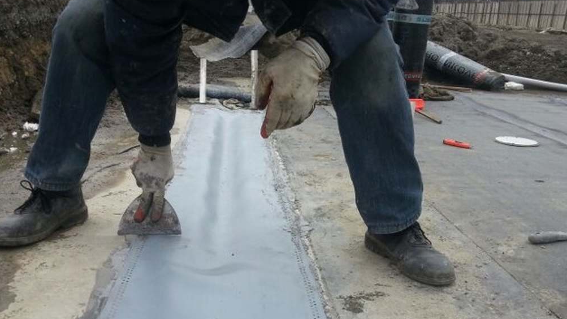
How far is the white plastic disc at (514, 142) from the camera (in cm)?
357.6
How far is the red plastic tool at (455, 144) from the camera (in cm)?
345.1
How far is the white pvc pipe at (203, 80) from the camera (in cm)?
450.0
